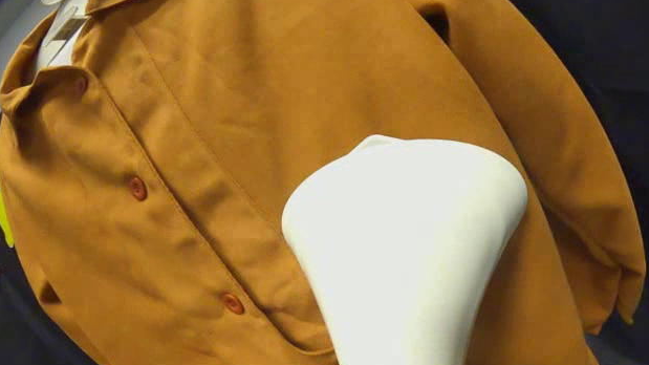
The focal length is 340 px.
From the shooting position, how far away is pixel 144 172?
18.6cm

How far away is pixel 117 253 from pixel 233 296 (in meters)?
0.103

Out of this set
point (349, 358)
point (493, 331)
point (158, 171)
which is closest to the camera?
point (349, 358)

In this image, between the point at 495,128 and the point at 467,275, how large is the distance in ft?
0.281

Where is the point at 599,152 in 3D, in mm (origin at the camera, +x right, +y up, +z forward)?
(158, 29, 156)

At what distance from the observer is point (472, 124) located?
0.492 ft

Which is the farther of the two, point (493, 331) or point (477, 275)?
point (493, 331)

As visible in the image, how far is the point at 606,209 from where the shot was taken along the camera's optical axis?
0.163 metres

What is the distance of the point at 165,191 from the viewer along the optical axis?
0.605 feet

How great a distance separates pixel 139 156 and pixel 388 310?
6.63 inches

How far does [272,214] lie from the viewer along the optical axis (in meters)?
0.174

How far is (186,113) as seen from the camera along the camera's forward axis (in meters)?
0.171

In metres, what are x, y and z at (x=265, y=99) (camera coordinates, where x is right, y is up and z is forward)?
(-0.031, 0.048, 0.168)

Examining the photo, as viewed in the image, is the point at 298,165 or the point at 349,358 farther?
the point at 298,165

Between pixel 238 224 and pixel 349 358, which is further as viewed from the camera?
pixel 238 224

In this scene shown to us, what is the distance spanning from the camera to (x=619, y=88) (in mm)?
410

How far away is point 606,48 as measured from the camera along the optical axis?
0.394 meters

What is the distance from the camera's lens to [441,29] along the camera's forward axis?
157 millimetres

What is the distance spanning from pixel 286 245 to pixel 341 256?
2.12 inches

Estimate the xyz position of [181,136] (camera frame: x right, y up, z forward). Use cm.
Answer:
(-7.8, 3.1, 17.4)

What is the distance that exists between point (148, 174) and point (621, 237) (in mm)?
311

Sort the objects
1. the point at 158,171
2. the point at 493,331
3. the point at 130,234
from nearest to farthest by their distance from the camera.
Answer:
1. the point at 493,331
2. the point at 158,171
3. the point at 130,234

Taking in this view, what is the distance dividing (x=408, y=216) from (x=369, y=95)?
0.235 feet
